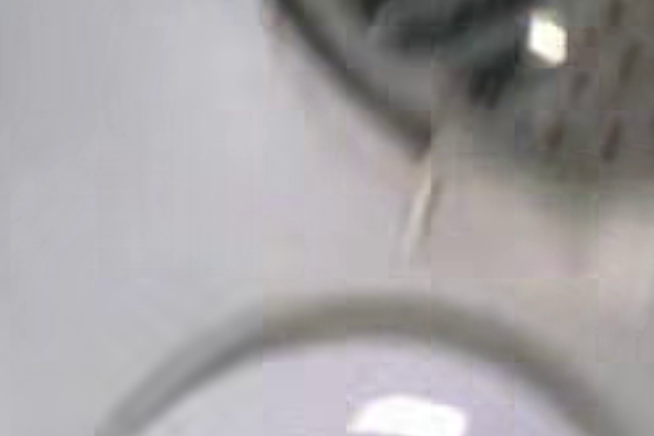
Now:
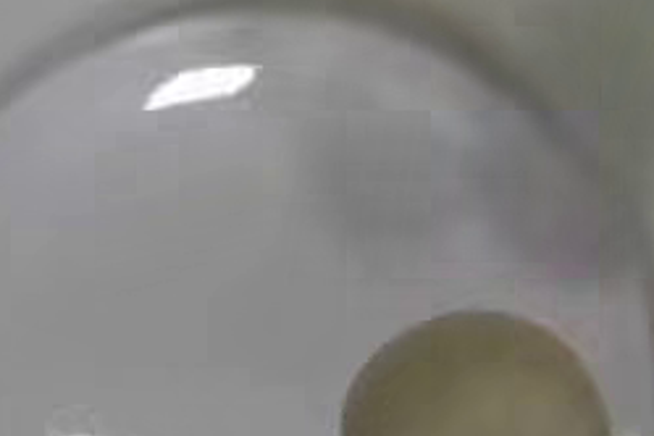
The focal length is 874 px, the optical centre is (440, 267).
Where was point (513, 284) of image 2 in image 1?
out of view
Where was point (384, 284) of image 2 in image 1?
out of view
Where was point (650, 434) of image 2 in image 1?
out of view
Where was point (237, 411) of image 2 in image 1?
out of view
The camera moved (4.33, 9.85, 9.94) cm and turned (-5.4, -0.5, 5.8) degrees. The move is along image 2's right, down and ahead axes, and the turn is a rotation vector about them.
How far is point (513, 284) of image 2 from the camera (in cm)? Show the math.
Match in image 1: out of view, so can't triangulate
Depth by eye: about 37.1 cm
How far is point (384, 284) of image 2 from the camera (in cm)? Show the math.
Match in image 1: out of view, so can't triangulate
Depth by eye: about 36.5 cm
